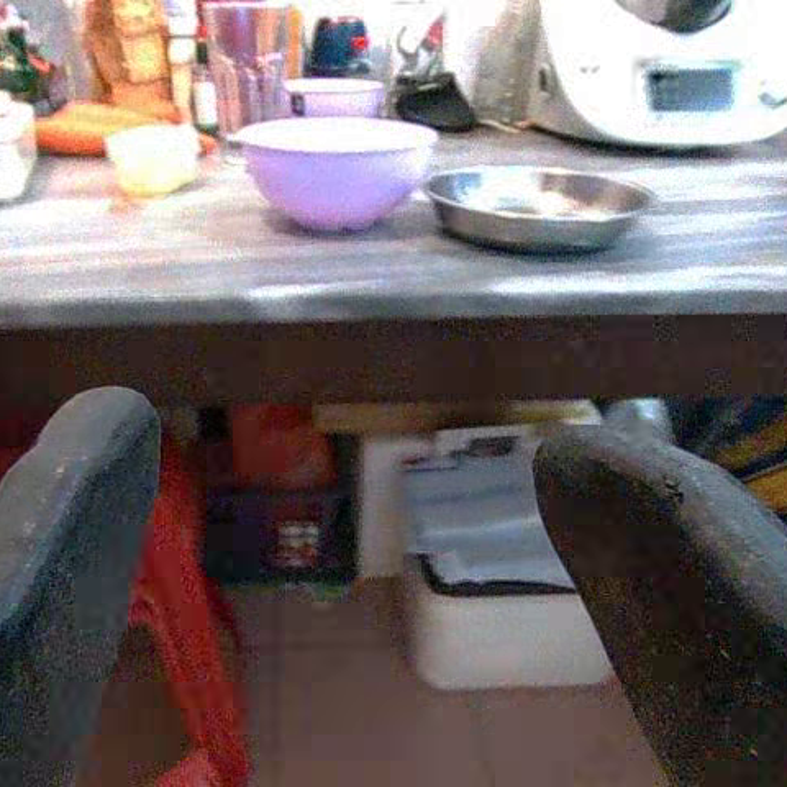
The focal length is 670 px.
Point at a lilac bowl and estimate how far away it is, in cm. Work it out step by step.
Location: (335, 172)
Endpoints: (252, 176), (426, 171)
Apparent span = sqrt((426 - 252)^2 + (176 - 171)^2) = 174 px
Physical span ≈ 11.8 cm
Distance = focal length * physical span / apparent span = 670 * 11.8 / 174 = 45.4 cm
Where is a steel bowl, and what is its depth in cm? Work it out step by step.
Location: (579, 200)
Endpoints: (436, 209), (646, 209)
Apparent span = 646 - 436 = 210 px
Physical span ≈ 14.3 cm
Distance = focal length * physical span / apparent span = 670 * 14.3 / 210 = 45.6 cm
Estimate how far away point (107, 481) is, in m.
0.077
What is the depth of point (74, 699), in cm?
7.1
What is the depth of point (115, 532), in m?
0.081
